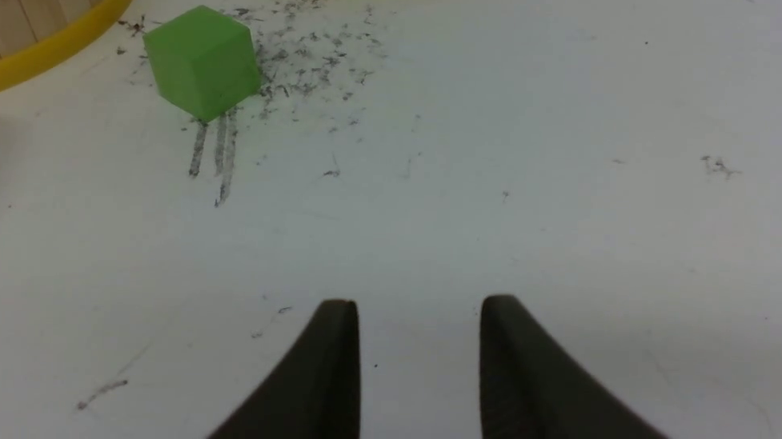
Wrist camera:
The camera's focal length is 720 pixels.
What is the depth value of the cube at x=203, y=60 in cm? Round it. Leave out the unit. 32
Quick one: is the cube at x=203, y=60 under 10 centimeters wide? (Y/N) Y
